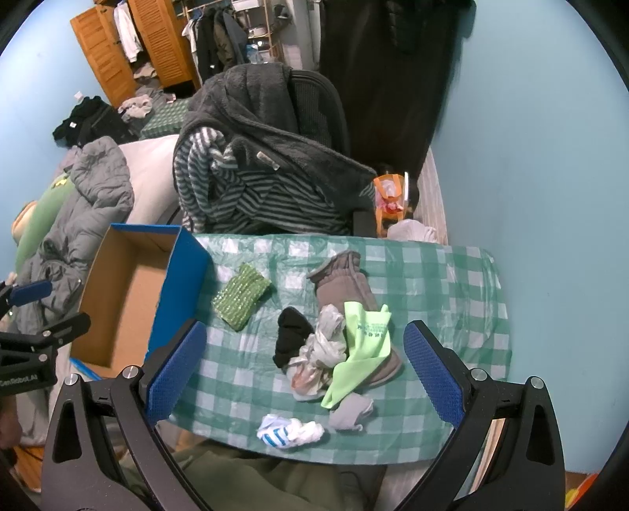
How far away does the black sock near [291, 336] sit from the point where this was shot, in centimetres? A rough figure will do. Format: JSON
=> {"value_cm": 35}
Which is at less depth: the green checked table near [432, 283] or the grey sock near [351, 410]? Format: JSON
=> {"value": "grey sock"}
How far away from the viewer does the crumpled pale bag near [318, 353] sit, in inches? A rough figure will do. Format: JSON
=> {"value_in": 12}
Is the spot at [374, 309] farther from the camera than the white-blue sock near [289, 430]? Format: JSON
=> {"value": true}
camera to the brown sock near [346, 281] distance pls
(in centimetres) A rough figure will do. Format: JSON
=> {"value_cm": 36}
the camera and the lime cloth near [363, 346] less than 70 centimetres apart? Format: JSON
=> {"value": true}
